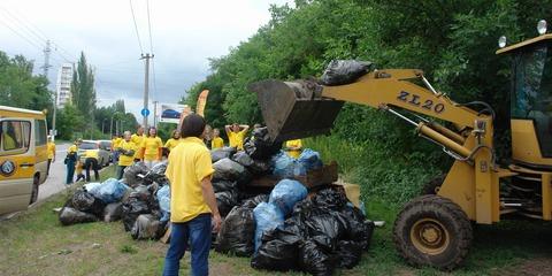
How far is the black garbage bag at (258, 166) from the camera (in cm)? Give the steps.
Edges: (248, 167), (271, 167)
Physical size ≈ 33.4 cm
Size in pixels = 271 - 248 = 23 px
Focal length ≈ 580 px
Depth = focal length · physical size / size in pixels = 580 · 33.4 / 23 = 842.3 cm
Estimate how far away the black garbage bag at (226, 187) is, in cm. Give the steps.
Edges: (213, 187), (236, 184)
Physical size ≈ 32.9 cm
Size in pixels = √((236 - 213)² + (187 - 184)²) = 23 px
Depth = focal length · physical size / size in pixels = 580 · 32.9 / 23 = 829.7 cm
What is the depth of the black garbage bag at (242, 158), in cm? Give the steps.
Edges: (236, 152), (249, 166)
Physical size ≈ 26.7 cm
Size in pixels = √((249 - 236)² + (166 - 152)²) = 19 px
Depth = focal length · physical size / size in pixels = 580 · 26.7 / 19 = 815.1 cm
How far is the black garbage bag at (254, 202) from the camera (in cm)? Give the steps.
Edges: (241, 206), (268, 196)
Physical size ≈ 38.7 cm
Size in pixels = √((268 - 241)² + (206 - 196)²) = 29 px
Depth = focal length · physical size / size in pixels = 580 · 38.7 / 29 = 774.0 cm
